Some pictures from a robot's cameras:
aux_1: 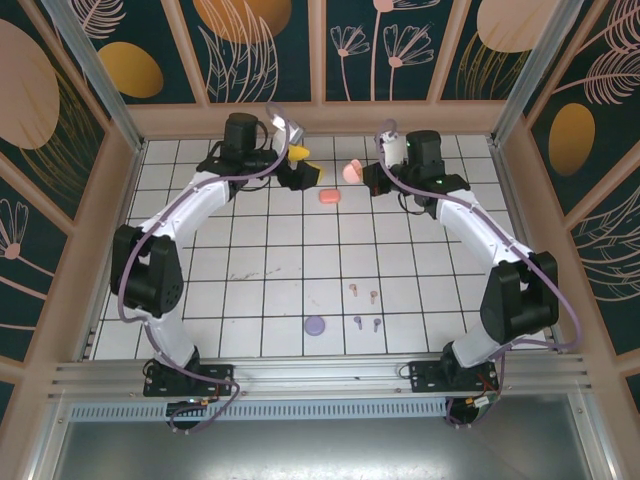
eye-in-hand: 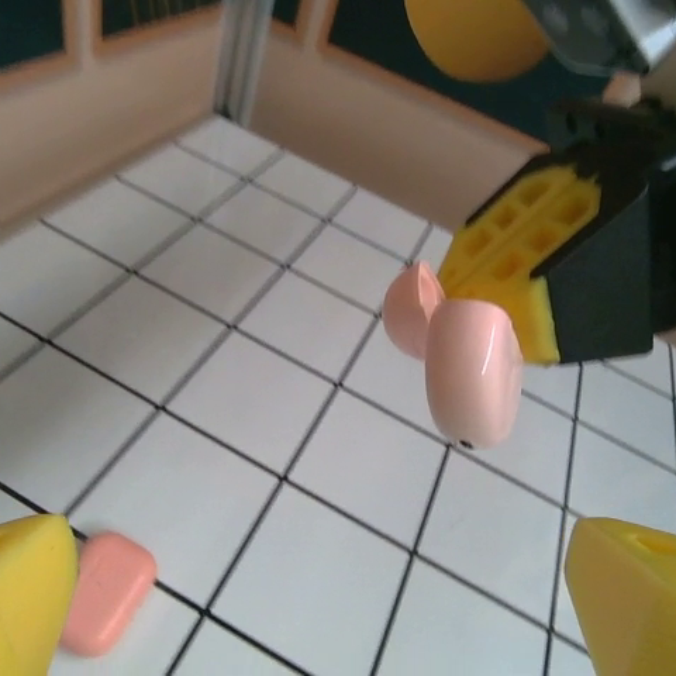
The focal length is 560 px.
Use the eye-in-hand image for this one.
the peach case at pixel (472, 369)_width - 2.6 cm
